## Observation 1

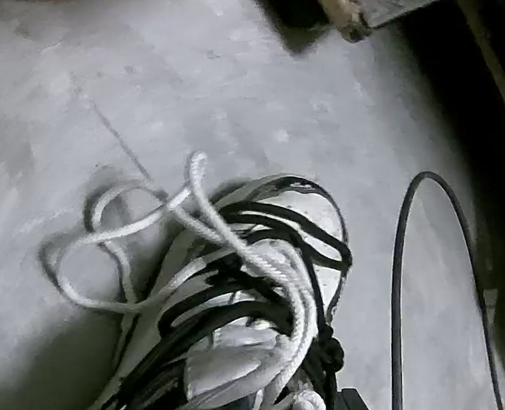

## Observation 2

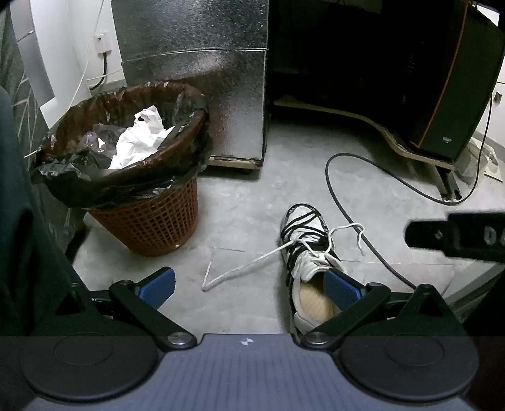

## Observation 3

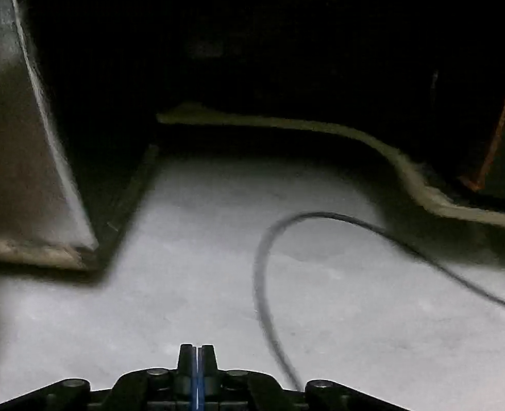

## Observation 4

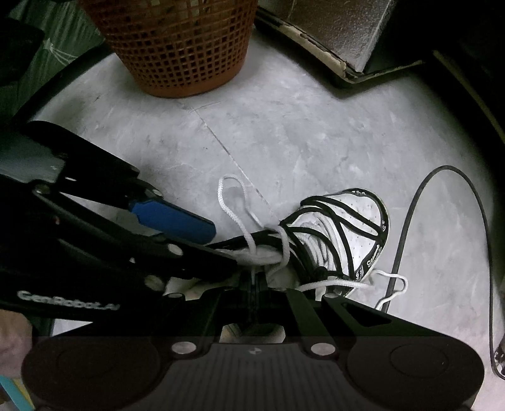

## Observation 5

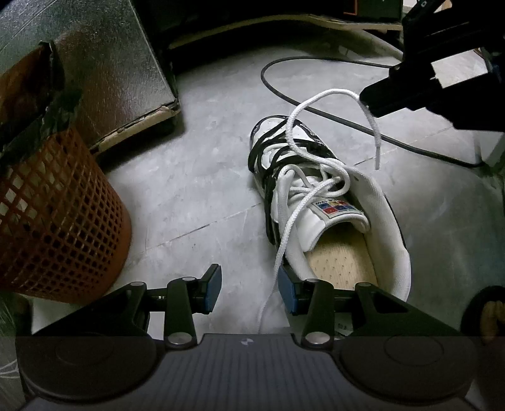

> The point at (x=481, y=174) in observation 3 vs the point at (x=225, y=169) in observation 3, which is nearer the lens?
The point at (x=481, y=174) in observation 3
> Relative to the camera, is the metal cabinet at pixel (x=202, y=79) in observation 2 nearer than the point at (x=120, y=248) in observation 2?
Yes
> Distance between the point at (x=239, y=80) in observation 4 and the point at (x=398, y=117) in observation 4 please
27.9 cm
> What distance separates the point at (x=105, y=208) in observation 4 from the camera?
26.3 cm
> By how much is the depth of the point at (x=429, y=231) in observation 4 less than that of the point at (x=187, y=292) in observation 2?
14.2 cm
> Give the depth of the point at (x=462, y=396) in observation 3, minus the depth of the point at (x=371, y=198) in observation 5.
17.2 cm
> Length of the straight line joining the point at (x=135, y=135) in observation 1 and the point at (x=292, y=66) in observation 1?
18.5 cm
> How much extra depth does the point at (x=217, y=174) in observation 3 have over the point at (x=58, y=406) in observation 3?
55.3 cm
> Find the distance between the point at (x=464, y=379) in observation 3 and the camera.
35.2 cm
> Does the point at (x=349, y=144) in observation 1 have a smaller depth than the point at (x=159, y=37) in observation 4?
No
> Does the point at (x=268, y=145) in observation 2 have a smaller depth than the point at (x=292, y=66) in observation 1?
No
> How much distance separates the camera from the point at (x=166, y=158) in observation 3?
65.9 cm
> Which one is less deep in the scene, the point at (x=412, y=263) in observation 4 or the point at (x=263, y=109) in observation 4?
The point at (x=412, y=263) in observation 4
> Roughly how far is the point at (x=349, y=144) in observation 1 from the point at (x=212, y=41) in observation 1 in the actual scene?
16.6 cm
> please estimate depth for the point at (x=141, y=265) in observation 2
44.3 cm
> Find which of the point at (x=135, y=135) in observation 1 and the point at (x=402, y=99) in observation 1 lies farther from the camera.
The point at (x=402, y=99) in observation 1
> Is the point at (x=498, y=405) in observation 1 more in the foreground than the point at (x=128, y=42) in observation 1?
No
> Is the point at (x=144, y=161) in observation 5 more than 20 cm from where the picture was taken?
Yes
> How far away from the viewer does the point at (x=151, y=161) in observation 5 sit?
37.7 cm
